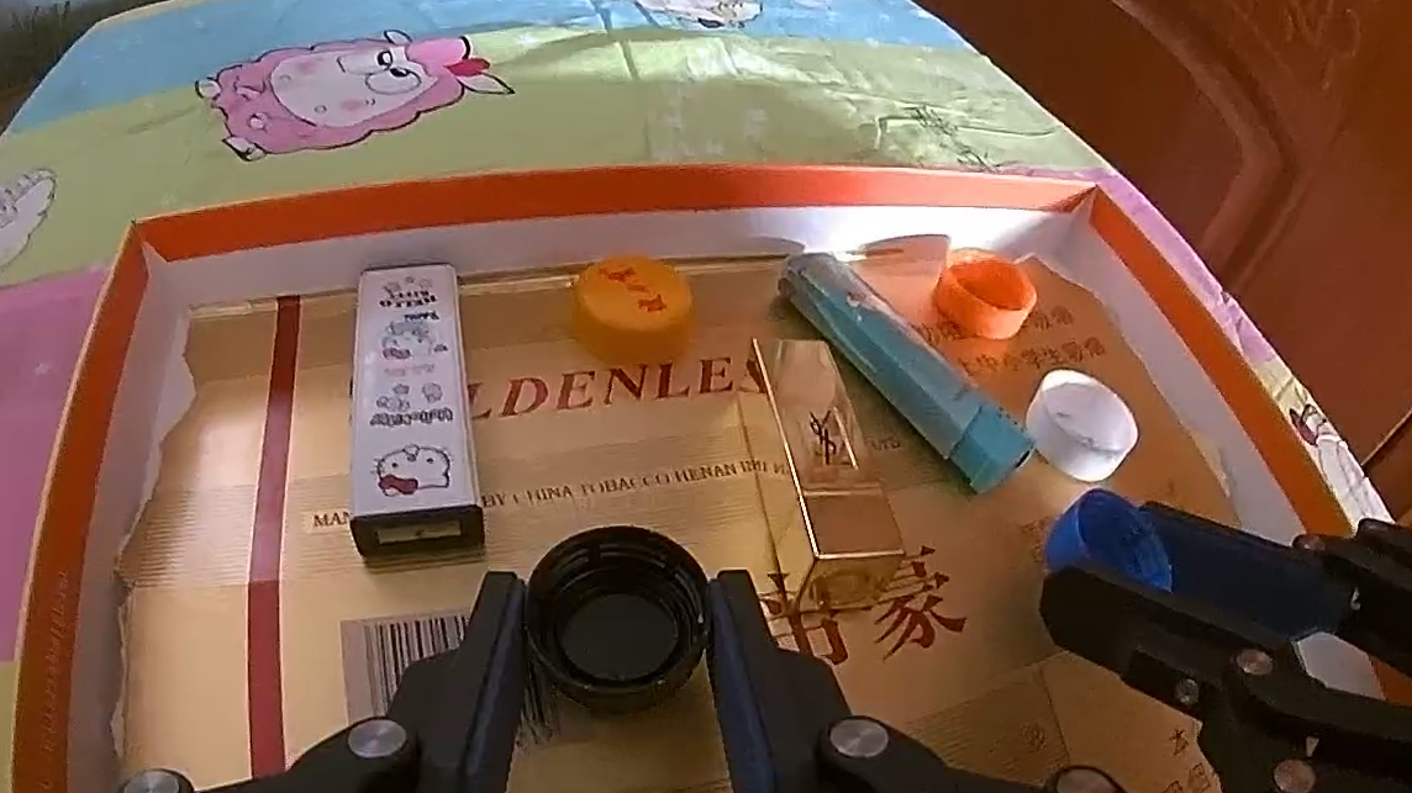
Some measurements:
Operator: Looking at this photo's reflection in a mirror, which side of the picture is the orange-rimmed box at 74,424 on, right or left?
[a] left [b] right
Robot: b
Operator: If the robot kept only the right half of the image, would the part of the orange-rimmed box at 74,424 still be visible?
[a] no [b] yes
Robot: a
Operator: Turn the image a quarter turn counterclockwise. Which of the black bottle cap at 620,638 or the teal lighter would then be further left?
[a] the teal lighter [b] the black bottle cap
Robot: a
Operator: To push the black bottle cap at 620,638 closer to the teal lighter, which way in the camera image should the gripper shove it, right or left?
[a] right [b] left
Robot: a
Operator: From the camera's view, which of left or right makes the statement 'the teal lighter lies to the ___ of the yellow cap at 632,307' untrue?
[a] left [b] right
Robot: a
